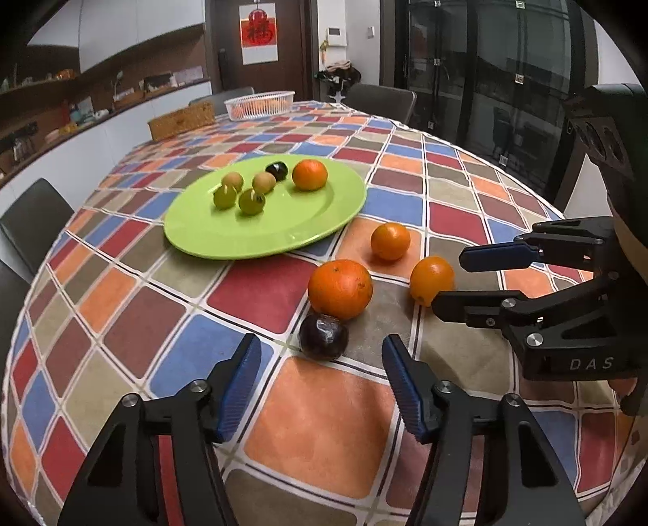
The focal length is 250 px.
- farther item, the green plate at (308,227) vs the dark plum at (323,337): The green plate
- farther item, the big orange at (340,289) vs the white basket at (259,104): The white basket
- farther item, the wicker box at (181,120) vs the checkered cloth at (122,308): The wicker box
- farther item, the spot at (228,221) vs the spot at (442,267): The spot at (228,221)
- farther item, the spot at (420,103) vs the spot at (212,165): The spot at (420,103)
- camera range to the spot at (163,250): 22 cm
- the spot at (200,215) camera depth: 24 cm
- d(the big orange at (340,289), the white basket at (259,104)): 84 cm
